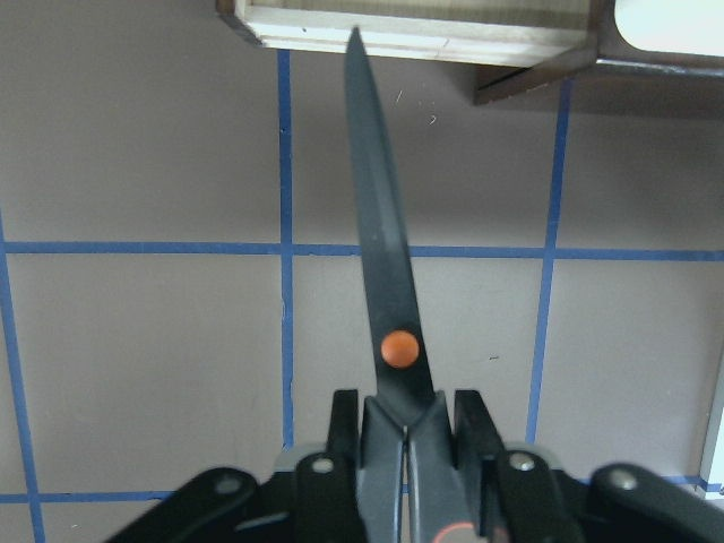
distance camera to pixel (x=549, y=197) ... 47.2cm
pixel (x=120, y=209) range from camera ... 44.4cm
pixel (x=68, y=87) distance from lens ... 42.1cm
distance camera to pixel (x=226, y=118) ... 43.6cm
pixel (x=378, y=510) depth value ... 13.9cm
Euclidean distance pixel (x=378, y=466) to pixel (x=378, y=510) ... 1.1cm
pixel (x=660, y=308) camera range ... 50.1cm
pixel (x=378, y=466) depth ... 13.9cm
